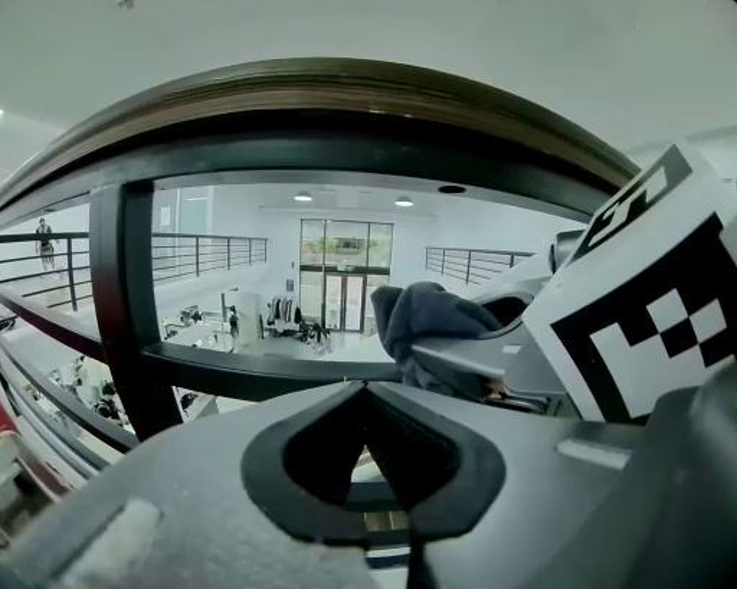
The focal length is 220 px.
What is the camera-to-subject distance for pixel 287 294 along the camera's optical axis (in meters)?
7.84

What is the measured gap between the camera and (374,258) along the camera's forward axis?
812.4 centimetres

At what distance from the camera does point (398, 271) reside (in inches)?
319.90

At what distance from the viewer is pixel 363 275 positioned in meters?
8.24

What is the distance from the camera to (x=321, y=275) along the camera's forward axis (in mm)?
8055

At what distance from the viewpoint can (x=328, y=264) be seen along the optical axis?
799.3cm

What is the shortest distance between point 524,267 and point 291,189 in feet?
23.10

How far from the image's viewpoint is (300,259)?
7.79m

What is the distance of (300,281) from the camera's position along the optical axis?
799.2 cm

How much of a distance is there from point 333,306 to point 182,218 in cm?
576.6

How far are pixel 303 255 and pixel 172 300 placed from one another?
5.32 meters

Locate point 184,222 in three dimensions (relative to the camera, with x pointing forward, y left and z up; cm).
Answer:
(407.3, 436.8, 165.5)

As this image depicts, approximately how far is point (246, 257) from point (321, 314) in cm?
353.3

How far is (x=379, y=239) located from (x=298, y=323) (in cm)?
436.0

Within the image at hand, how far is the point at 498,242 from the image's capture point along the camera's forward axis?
161.38 inches

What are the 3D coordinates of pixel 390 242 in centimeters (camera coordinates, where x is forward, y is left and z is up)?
(804.9, -85.0, 195.2)

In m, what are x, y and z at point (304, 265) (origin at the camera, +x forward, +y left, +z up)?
(7.879, 2.388, 1.065)
